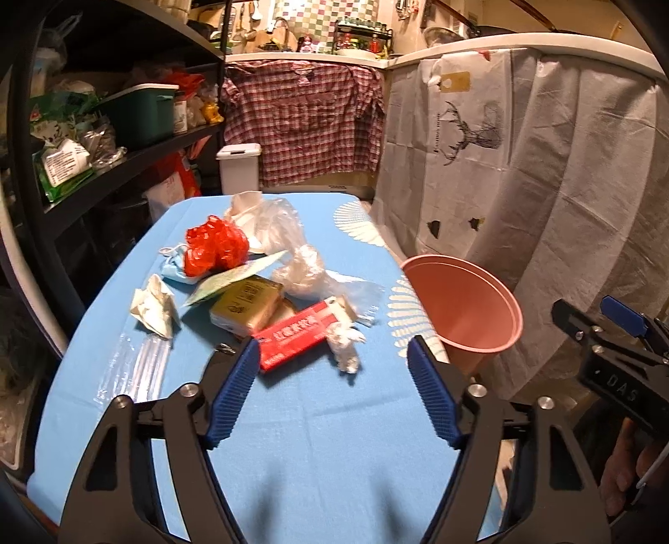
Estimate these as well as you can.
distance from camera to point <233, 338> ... 0.256 metres.
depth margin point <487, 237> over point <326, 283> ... 0.183 metres.
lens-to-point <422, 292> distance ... 0.525 metres.
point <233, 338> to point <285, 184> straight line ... 1.176 metres.
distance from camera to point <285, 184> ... 1.291 metres.
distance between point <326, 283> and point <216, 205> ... 0.395 metres.
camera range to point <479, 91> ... 0.435 metres.
